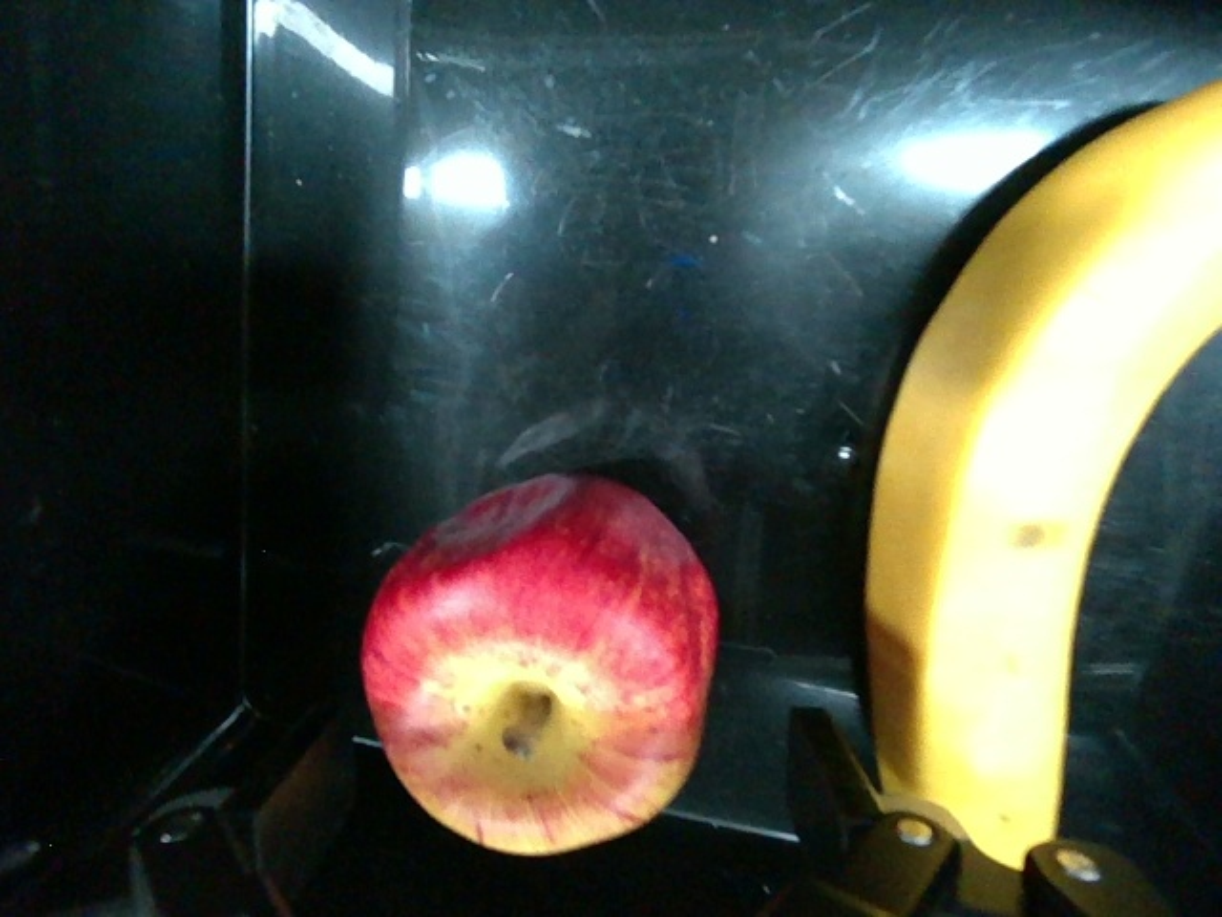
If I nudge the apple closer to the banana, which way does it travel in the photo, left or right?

right

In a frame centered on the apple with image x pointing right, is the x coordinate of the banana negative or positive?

positive

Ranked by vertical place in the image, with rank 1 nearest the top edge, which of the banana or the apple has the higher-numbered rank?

the apple

